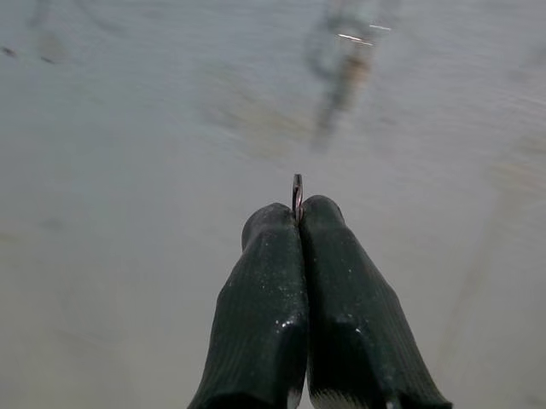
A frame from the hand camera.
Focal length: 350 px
Operator: how far is the spot at pixel <432, 147> from the spot at pixel <200, 54> in real life
Report lengths in inches.
Robot: They're about 7.4 in apart.
Operator: Length of the straight line joining the spot at pixel <254, 295> and the spot at pixel <522, 31>? Report lengths in inches.
Robot: About 9.9 in apart.
Operator: For this image, is the spot at pixel <522, 31> less than 13 in away from the camera?
Robot: yes
Operator: Can you tell me which is farther away, the spot at pixel <200, 54> or the spot at pixel <254, 295>?
Robot: That's the spot at pixel <200, 54>.
Operator: Which of these two is further from the camera: the spot at pixel <67, 16>, the spot at pixel <233, 290>?
Robot: The spot at pixel <67, 16>, I'd say.
Operator: If you stretched a string from the spot at pixel <67, 16> straight to the spot at pixel <206, 49>, how long would it be? Report lengths in inches.
Robot: approx 4.3 in
Operator: Work out how far the spot at pixel <432, 147> is from the camera's viewpoint. Report lengths in inches.
Robot: Depth: 10.3 in.
Operator: 5 in: is the spot at pixel <206, 49> farther than that from the camera?
Robot: yes
